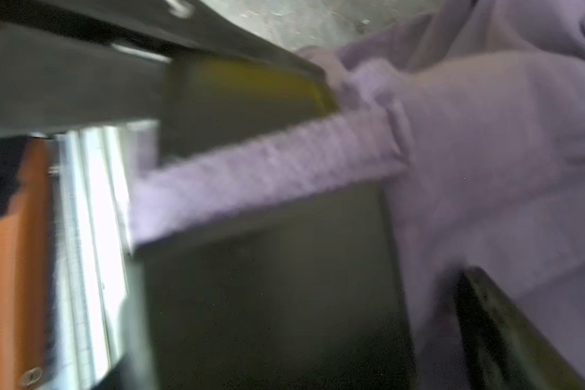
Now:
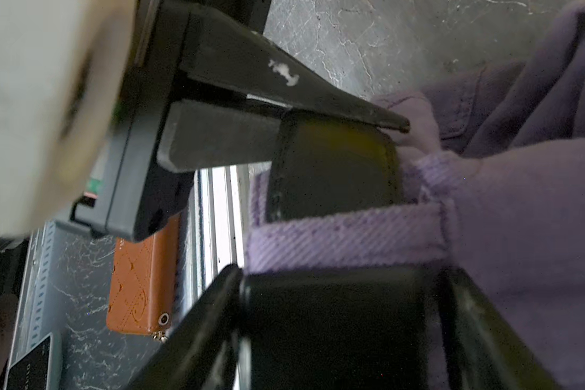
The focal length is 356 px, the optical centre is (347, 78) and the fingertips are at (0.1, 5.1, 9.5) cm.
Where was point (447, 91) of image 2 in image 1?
[361, 49]
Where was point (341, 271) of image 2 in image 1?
[279, 207]
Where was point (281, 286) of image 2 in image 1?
[193, 247]
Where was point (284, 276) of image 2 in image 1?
[196, 233]
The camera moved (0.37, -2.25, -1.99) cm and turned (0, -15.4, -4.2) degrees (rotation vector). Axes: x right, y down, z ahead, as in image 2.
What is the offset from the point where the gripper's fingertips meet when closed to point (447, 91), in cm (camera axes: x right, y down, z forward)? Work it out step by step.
Match in image 1: (361, 49)
Lens distortion: small, but non-square pixels can throw off triangulation
Depth by eye ≈ 24.9 cm
Right of the camera ≈ 7.1 cm
Down from the camera ≈ 0.8 cm
Offset = (right, down, depth) - fingertips = (7.1, 0.8, 24.9) - (0.1, 5.1, 9.5) = (7.0, -4.3, 15.4) cm
Between the fingers? no
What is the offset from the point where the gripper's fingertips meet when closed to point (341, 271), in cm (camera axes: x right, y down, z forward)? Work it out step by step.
Match in image 1: (279, 207)
Lens distortion: small, but non-square pixels can throw off triangulation
Depth by eye ≈ 7.9 cm
Right of the camera ≈ -0.1 cm
Down from the camera ≈ 4.0 cm
Offset = (right, down, depth) - fingertips = (-0.1, 4.0, 7.9) - (0.1, 5.1, 9.5) = (-0.2, -1.1, -1.6) cm
Between the fingers? maybe
